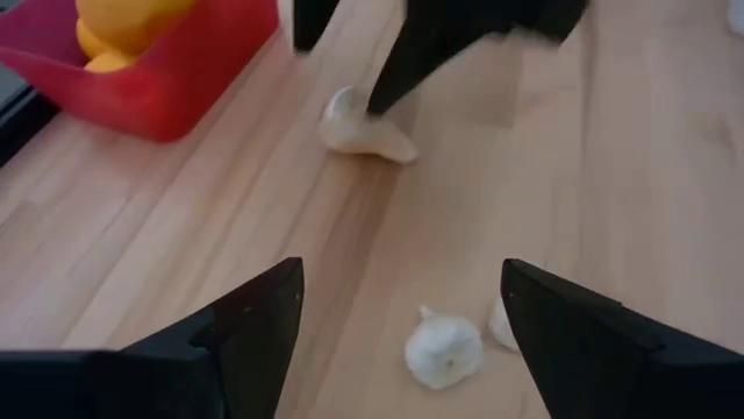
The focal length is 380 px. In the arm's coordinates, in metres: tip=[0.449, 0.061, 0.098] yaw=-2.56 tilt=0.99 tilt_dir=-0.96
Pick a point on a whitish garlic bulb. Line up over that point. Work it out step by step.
Whitish garlic bulb: at (445, 343)
Going straight down, the gripper lands at: (404, 352)
Offset right in the image ≈ 0.018 m
Offset up in the image ≈ 0.002 m
Image right, in the arm's axes = (cos(yaw), sin(yaw)) = (cos(-2.56), sin(-2.56)) = (-0.836, -0.549)
Image up, in the arm's axes = (-sin(yaw), cos(yaw)) = (0.549, -0.836)
Move = offset right × image right + offset up × image up = 0.018 × (-0.836, -0.549) + 0.002 × (0.549, -0.836) = (-0.014, -0.012) m
Goal = tip + move = (0.449, 0.061) + (-0.014, -0.012) = (0.435, 0.049) m
Length of the move = √((-0.014)² + (-0.012)²) = 0.018 m
Lined up already (within 0.02 m)? 0.018 < 0.02, so yes
